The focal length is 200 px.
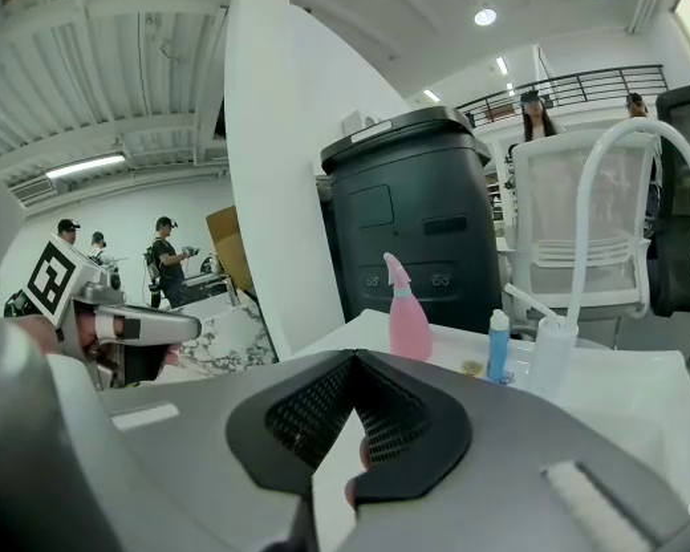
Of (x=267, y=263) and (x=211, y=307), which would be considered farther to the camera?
(x=211, y=307)

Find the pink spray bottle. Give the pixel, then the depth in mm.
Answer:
[406,316], 348 mm

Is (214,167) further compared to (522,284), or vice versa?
(214,167)

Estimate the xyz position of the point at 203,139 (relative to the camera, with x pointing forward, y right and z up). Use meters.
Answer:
(2.115, -2.018, 1.831)

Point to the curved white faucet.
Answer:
(585, 206)

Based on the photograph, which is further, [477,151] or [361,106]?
[361,106]

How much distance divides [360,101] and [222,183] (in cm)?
300.5

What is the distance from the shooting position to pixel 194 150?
228.3 cm

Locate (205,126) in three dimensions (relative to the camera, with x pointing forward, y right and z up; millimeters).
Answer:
(1839, -1805, 1810)

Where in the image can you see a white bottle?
(551,350)

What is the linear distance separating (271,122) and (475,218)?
70.2 cm

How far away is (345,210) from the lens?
26.41 inches

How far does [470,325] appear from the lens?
1.807ft

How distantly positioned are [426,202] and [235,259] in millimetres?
1518

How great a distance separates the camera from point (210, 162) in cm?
281.1

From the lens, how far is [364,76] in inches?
71.66

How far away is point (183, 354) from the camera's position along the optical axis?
2.197 ft

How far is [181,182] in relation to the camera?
2906mm

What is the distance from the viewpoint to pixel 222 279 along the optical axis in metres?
1.53

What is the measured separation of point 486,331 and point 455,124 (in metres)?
0.62
